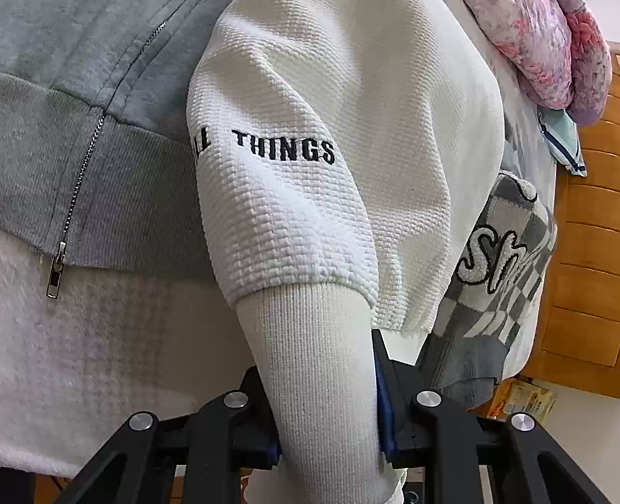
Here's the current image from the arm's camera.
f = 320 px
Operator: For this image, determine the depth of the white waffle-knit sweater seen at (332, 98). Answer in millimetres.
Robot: I'd say 115 millimetres.
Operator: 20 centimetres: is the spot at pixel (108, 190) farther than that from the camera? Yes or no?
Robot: No
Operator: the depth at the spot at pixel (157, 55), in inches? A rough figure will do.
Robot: 6 inches from the camera.
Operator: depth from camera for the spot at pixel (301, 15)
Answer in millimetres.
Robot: Roughly 101 millimetres.
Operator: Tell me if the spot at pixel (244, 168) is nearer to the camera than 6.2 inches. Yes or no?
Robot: Yes
